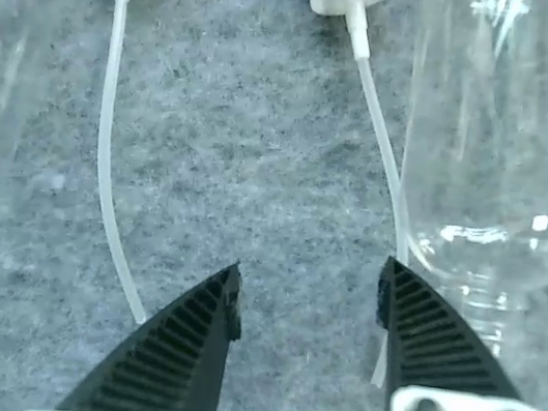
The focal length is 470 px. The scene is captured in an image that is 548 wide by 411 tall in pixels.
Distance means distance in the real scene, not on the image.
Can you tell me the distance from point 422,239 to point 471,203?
0.017 m

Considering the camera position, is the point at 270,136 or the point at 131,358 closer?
the point at 131,358

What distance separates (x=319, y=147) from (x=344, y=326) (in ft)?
0.164

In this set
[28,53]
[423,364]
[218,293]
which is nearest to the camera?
[423,364]

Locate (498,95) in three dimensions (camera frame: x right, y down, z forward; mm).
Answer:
(62, -30, 130)

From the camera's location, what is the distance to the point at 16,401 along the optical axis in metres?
0.131

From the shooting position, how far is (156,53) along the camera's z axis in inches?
5.31

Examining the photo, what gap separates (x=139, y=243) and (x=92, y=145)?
3.1 centimetres

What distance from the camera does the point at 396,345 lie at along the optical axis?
95 mm

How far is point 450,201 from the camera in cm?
12.9

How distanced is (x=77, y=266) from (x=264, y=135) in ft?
0.214

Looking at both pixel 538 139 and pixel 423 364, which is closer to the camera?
pixel 423 364

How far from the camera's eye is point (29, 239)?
0.134 metres

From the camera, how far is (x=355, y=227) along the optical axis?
0.130 metres

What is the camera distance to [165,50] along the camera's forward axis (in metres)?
0.135

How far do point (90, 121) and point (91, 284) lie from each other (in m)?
0.047

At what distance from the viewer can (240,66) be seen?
0.134 meters

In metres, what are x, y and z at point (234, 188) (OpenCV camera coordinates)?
(-0.011, -0.005, 0.132)

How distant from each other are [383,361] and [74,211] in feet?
0.316

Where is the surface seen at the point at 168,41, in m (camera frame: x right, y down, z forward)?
(-0.030, -0.047, 0.135)

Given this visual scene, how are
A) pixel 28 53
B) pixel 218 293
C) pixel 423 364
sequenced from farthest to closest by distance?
pixel 28 53
pixel 218 293
pixel 423 364

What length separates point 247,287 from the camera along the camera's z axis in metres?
0.131
